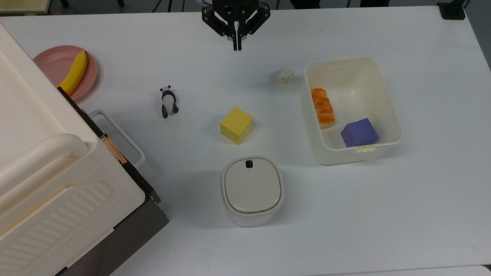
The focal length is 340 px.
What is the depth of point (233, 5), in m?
0.577
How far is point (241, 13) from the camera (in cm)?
61.5
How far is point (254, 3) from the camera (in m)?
0.606
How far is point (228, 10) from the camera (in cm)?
60.8
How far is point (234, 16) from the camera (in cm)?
63.0
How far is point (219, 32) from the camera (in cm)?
66.0
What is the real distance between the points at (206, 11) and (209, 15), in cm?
0.9
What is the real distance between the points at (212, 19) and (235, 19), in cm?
4.3
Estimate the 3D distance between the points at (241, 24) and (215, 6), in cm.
6.0
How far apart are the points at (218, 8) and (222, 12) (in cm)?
1.1
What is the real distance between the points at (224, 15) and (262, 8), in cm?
7.1
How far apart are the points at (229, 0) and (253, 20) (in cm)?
10.3
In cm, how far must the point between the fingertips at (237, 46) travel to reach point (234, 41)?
2.7
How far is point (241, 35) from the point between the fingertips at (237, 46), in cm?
4.2
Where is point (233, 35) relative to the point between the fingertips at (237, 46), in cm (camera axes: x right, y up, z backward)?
-0.6, 0.9, 4.3
